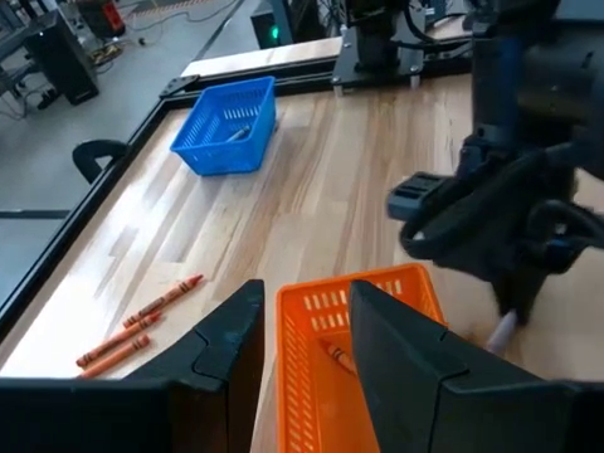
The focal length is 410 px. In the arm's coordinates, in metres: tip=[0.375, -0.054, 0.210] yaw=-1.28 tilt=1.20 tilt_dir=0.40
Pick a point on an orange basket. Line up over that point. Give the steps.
Orange basket: at (324, 417)
Where the gripper would land: below the image
Offset right in the image ≈ -0.034 m
Offset up in the image ≈ 0.058 m
Image right, in the arm's axes = (cos(yaw), sin(yaw)) = (cos(-1.28), sin(-1.28)) = (0.287, -0.958)
Image up, in the arm's axes = (-sin(yaw), cos(yaw)) = (0.958, 0.287)
Move = offset right · image right + offset up · image up = -0.034 · (0.287, -0.958) + 0.058 · (0.958, 0.287) = (0.046, 0.049) m
Target = tip + move = (0.375, -0.054) + (0.046, 0.049) = (0.421, -0.005) m
Length of the move = √(0.046² + 0.049²) = 0.067 m
Lined up already (within 0.02 m)? 0.067 ≥ 0.02, so no
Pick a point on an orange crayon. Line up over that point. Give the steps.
Orange crayon: at (161, 302)
Where the gripper would land: below the image
Offset right in the image ≈ -0.188 m
Offset up in the image ≈ 0.187 m
Image right, in the arm's axes = (cos(yaw), sin(yaw)) = (cos(-1.28), sin(-1.28)) = (0.287, -0.958)
Image up, in the arm's axes = (-sin(yaw), cos(yaw)) = (0.958, 0.287)
Move = offset right · image right + offset up · image up = -0.188 · (0.287, -0.958) + 0.187 · (0.958, 0.287) = (0.125, 0.234) m
Target = tip + move = (0.375, -0.054) + (0.125, 0.234) = (0.500, 0.180) m
Length of the move = √(0.125² + 0.234²) = 0.265 m
Lined up already (within 0.02 m)? 0.265 ≥ 0.02, so no
